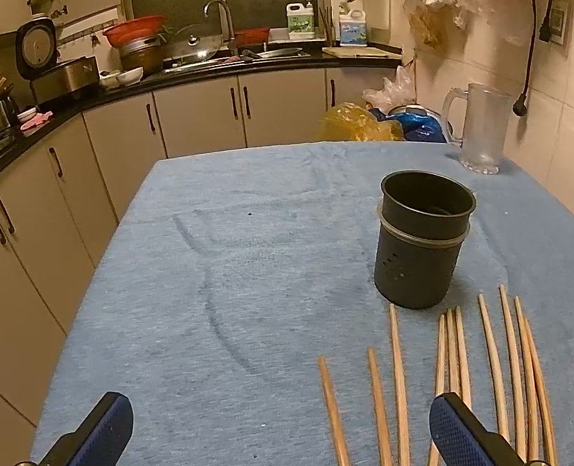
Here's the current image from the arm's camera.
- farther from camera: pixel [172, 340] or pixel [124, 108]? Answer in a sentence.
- When pixel [172, 340] and pixel [124, 108] are compared by camera distance, the farther is pixel [124, 108].
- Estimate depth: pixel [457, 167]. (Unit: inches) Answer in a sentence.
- The distance between the camera and pixel [457, 167] comes out to 22.0 in.
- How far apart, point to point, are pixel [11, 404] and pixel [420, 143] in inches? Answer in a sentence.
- Pixel [11, 404] and pixel [420, 143] sit about 47.5 in from each other.
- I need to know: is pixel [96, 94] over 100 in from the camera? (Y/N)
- N.
